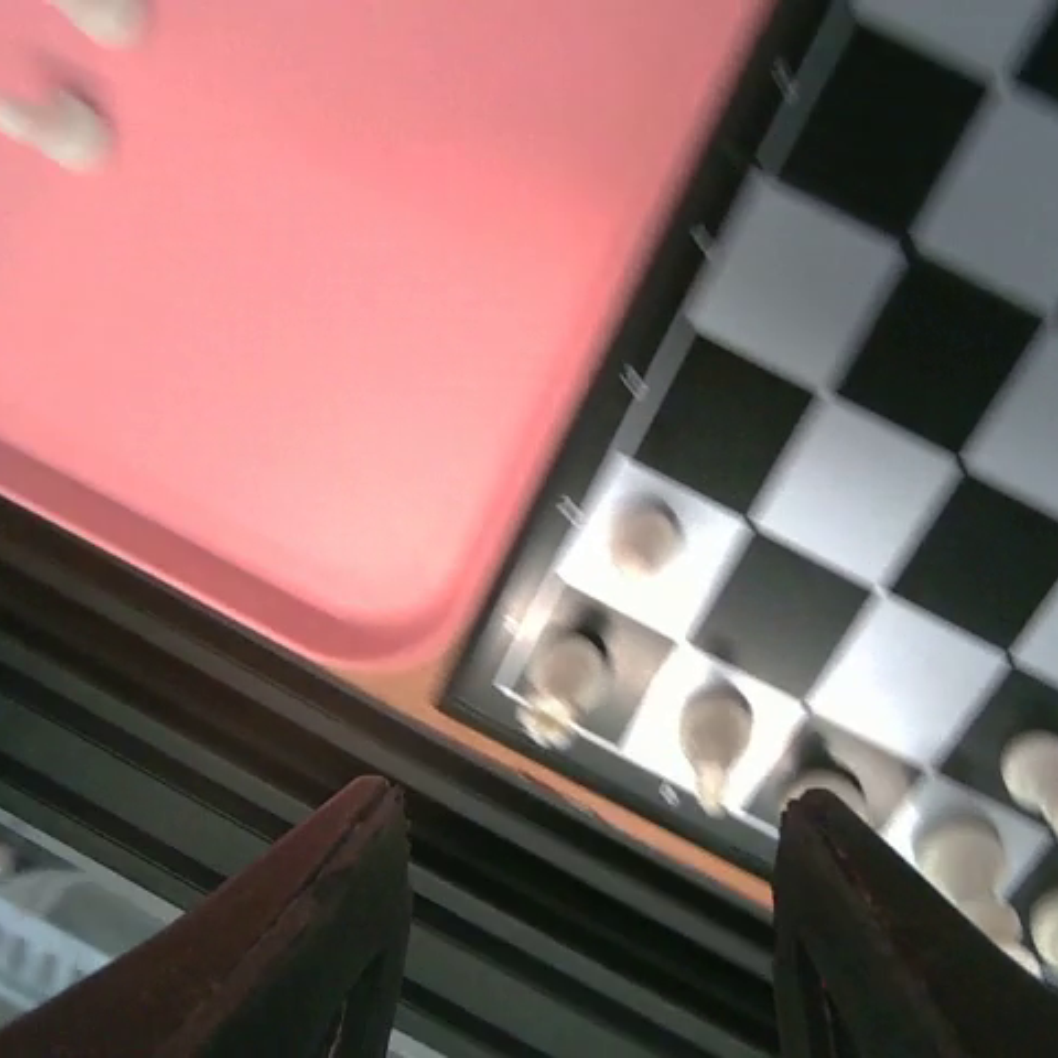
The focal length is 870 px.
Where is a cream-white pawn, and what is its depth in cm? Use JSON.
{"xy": [56, 126], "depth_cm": 19.8}
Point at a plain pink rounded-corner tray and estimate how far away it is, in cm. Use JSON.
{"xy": [276, 353], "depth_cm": 20.7}
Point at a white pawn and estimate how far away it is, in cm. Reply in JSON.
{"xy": [1041, 770], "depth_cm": 18.2}
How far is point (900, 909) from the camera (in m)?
0.07
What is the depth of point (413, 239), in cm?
19.5
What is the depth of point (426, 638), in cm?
21.1
